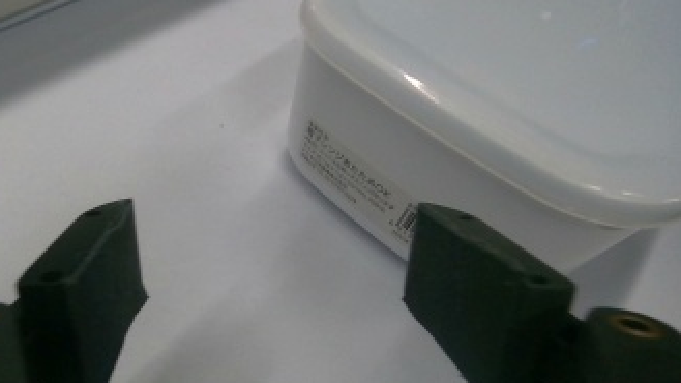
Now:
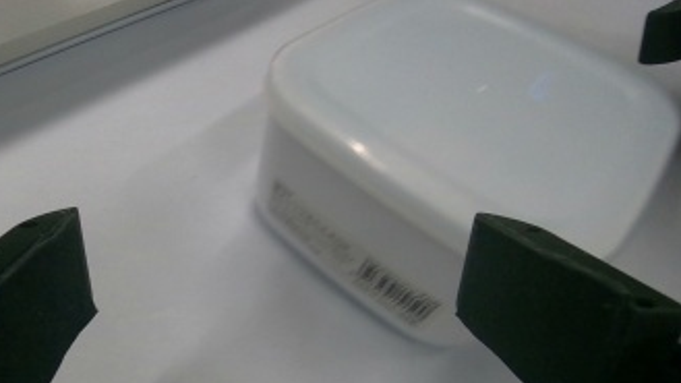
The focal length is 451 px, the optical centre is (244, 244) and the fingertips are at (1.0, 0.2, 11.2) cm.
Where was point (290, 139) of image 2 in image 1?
[333, 74]
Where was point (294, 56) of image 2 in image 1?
out of view
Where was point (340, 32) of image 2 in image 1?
out of view
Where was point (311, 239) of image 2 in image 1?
[348, 186]
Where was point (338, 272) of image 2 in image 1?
[375, 221]
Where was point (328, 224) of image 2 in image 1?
[367, 169]
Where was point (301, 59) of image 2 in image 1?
out of view
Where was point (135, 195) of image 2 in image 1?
[160, 145]
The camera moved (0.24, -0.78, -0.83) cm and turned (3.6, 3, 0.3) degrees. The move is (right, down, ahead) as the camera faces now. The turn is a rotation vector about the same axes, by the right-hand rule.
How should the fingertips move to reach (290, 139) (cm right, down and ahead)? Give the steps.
Same point in image 1: (333, 74)
Lens distortion: small
Corrected for the turn = (333, 74) rotated by (-3.6, -3, -0.3) degrees = (306, 107)
Shift in y = 107 − 139 = -32 px
Pixels from centre = 107 − 244 = -137 px
Depth = (focal length × move down − pixels from centre × move ahead) ÷ shift = (451 × (-0.78) − (-137) × (-0.83)) ÷ (-32) = (-351.78 − 113.71) ÷ (-32) = -465.49 ÷ (-32) = 14.5 cm
Right of the camera = (x − centre x) × depth ÷ focal length = (290 − 244) × 14.5 ÷ 451 = 1.5 cm
Down from the camera = (y − centre y) × depth ÷ focal length = (139 − 244) × 14.5 ÷ 451 = -3.4 cm
From the fingertips = (right, down, depth) − fingertips = (1.5, -3.4, 14.5) − (1.0, 0.2, 11.2) = (0.5, -3.6, 3.3) cm
Would closing now pinch that exact spot? no
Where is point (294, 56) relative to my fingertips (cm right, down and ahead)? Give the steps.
Same point in image 1: out of view, so can't triangulate
Estimated depth ≈ 14.7 cm
Right of the camera = (x − centre x) × depth ÷ focal length = (294 − 244) × 14.7 ÷ 451 = 1.6 cm
Down from the camera = (y − centre y) × depth ÷ focal length = (56 − 244) × 14.7 ÷ 451 = -6.1 cm
From the fingertips = (right, down, depth) − fingertips = (1.6, -6.1, 14.7) − (1.0, 0.2, 11.2) = (0.6, -6.3, 3.5) cm
Would closing now pinch that exact spot? no
